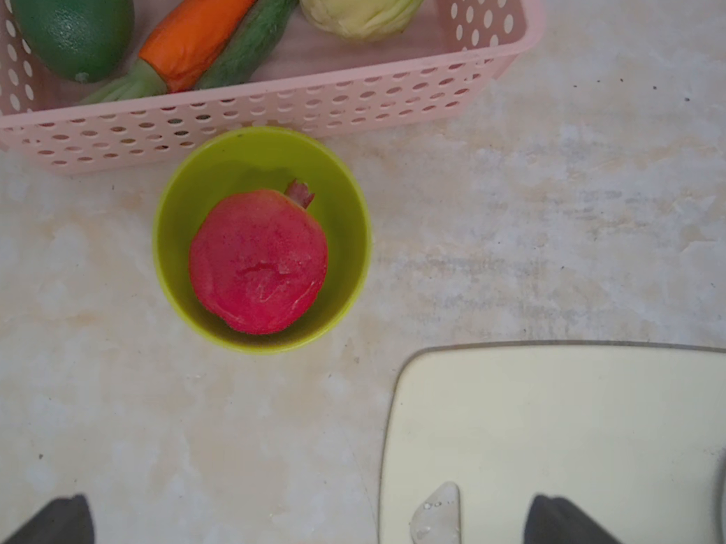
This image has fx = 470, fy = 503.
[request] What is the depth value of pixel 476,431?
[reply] About 28.5cm
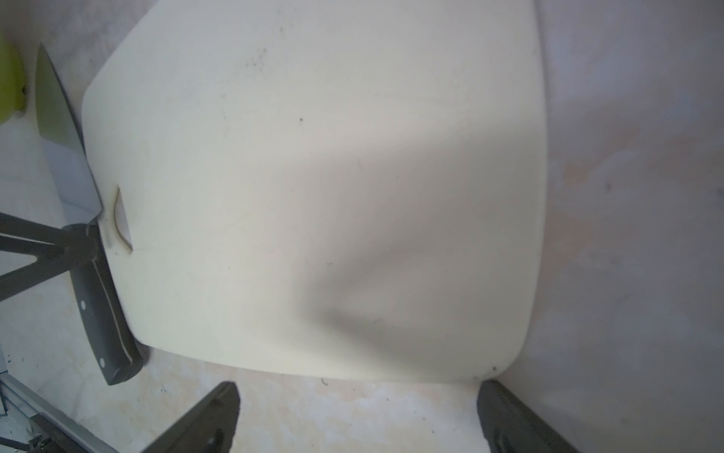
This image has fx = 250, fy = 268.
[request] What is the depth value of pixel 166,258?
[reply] About 16.9cm
